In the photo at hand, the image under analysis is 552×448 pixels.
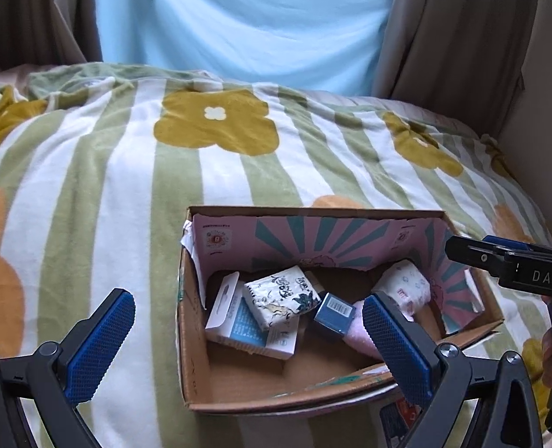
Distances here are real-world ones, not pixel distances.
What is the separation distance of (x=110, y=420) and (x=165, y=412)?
5.7 cm

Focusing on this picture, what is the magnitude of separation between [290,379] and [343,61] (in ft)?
3.500

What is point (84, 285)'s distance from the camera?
0.758 ft

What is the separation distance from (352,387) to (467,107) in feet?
4.302

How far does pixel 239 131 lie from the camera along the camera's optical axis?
49.4 cm

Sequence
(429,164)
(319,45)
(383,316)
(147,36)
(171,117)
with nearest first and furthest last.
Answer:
(383,316) < (171,117) < (429,164) < (147,36) < (319,45)

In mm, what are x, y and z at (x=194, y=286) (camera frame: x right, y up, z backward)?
(-69, -54, -222)

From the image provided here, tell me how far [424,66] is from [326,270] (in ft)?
3.058

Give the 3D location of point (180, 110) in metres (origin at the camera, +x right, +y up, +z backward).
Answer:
(-0.195, 0.236, -0.506)

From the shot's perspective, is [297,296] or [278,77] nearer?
[297,296]

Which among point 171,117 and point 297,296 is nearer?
point 297,296

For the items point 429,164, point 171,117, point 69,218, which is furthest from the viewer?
point 429,164

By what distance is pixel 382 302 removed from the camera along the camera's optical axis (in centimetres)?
10.1

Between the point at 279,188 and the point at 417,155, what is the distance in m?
0.434

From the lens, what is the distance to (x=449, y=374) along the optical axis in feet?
0.190

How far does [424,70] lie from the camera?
793 mm

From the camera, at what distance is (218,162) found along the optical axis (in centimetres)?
41.5

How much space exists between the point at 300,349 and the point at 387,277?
0.453 ft

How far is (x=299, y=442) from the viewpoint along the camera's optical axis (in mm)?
201

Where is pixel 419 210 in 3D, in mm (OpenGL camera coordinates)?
(175, 15, -298)

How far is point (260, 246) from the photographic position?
0.921 feet

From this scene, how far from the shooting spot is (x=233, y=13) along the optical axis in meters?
0.712

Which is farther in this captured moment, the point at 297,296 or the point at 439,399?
the point at 297,296
